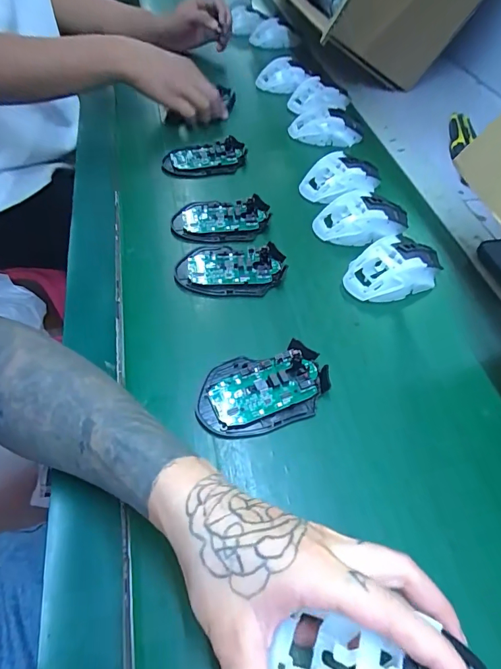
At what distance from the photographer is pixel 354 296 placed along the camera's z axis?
0.44 meters

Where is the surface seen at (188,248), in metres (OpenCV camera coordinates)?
(-0.071, -0.099, 0.474)

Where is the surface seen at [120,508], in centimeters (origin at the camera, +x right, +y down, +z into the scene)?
(-9.5, 12.7, 30.1)

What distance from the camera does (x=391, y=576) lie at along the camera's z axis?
215mm

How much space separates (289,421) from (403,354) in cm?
15.0

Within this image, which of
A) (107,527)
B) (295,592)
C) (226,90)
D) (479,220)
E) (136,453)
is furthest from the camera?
(226,90)

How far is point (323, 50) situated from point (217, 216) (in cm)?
30.0

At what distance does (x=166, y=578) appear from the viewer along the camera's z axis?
0.29 metres

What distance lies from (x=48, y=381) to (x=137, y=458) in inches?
3.45

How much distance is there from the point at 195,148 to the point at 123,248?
20.6 cm

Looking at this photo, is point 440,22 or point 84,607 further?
point 440,22

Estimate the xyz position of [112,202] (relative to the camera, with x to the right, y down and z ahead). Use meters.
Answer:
(-0.178, -0.169, 0.529)

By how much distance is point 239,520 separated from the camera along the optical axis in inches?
8.58

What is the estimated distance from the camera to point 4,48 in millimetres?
571

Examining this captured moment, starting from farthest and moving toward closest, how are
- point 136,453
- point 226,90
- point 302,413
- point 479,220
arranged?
1. point 226,90
2. point 479,220
3. point 302,413
4. point 136,453

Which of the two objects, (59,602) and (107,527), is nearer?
(59,602)

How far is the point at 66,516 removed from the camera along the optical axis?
29.1 cm

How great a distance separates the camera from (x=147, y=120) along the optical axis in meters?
0.69

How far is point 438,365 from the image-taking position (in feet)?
1.34

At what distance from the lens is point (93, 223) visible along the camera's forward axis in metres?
0.50

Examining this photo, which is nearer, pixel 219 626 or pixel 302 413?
pixel 219 626

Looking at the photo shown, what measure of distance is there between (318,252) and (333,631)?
14.64 inches

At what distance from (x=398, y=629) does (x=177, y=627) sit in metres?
0.16
